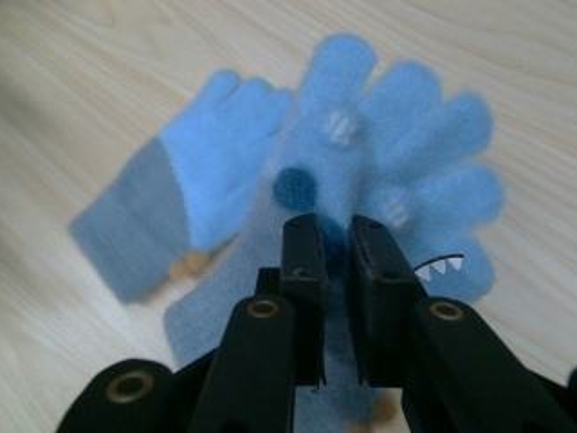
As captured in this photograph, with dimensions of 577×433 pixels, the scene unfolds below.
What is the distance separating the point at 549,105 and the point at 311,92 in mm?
168

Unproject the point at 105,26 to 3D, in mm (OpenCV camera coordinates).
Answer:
(-116, -120, 247)

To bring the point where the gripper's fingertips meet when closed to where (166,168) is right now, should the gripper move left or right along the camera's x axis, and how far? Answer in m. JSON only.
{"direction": "left", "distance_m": 0.072}

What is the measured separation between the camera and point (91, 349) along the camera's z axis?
194 mm

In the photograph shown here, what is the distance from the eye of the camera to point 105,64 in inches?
9.42

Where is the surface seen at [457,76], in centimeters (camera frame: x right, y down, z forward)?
(9.1, -7.6, 21.0)

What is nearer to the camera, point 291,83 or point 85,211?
point 85,211

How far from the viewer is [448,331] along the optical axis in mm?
60

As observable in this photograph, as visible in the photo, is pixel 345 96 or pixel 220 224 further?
pixel 220 224

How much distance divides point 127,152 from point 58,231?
2.24 inches

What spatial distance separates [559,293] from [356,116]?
0.489 ft

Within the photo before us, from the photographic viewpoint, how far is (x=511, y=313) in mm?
177

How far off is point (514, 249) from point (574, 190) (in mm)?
43

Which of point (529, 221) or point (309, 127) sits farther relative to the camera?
point (529, 221)

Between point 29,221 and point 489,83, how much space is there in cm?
26.2

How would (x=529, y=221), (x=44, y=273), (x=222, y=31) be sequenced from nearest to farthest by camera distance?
(x=529, y=221)
(x=44, y=273)
(x=222, y=31)

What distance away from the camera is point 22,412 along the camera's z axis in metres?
0.19

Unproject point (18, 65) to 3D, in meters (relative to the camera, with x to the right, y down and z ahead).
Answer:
(-0.170, -0.095, 0.246)

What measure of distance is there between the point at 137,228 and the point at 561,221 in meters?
0.20

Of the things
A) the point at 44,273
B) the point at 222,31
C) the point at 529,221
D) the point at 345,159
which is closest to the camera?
the point at 345,159

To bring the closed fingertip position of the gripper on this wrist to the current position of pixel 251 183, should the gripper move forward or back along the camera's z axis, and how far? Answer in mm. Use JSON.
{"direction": "forward", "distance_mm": 85}

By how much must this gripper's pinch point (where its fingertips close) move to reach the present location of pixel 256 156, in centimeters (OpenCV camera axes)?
(-2.6, -4.0, 8.9)

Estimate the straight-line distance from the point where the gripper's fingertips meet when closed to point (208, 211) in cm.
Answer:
9.7

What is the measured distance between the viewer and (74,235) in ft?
0.64

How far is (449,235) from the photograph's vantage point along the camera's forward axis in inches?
3.89

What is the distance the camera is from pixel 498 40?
0.21 m

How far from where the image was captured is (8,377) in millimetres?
195
